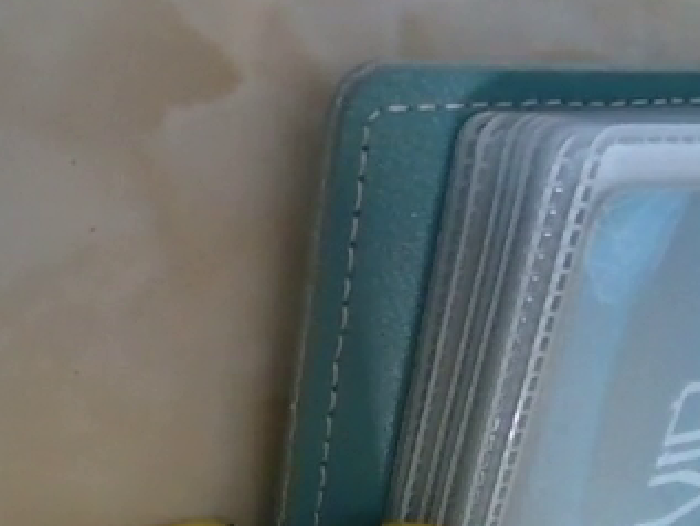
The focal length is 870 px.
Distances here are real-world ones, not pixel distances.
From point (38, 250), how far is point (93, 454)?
0.021m

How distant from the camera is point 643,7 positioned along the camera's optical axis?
94 millimetres

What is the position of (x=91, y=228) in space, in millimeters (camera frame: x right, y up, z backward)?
(-22, 3, -72)

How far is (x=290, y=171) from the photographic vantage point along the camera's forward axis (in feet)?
0.262

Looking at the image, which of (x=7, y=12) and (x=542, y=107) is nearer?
(x=7, y=12)

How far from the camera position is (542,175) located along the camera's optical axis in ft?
0.255

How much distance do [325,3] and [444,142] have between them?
0.017 m

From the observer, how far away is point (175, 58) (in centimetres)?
7.1

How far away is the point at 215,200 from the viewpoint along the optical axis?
7.7cm

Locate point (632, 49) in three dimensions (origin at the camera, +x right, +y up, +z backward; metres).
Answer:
(0.031, 0.023, -0.095)

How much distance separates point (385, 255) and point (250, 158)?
0.051ft

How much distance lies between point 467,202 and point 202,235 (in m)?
0.025

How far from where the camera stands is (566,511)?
0.325ft

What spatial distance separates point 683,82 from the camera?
0.314 feet

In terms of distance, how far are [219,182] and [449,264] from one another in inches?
0.91

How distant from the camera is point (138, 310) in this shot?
77 mm

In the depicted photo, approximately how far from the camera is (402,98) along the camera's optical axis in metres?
0.078

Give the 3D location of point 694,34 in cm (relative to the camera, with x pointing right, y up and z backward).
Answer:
(3.9, 2.6, -9.9)

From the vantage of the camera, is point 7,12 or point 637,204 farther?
point 637,204
